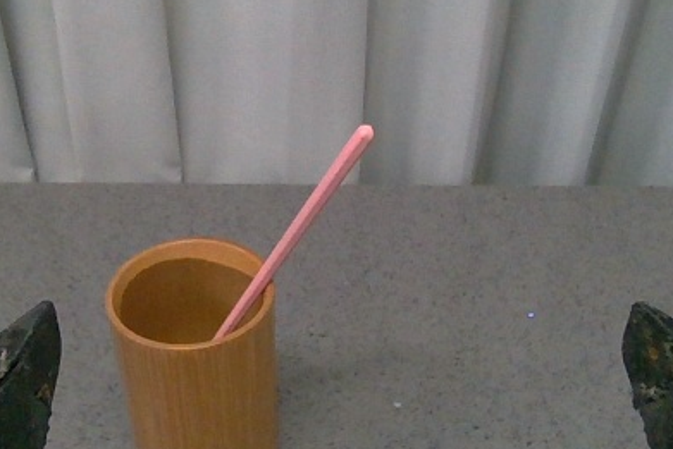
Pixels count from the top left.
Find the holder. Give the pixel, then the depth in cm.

column 195, row 374, 30.9 cm

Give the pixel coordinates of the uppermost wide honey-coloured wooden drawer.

Can't see any uppermost wide honey-coloured wooden drawer

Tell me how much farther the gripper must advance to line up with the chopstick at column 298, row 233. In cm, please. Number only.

18.2

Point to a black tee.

Black tee not visible

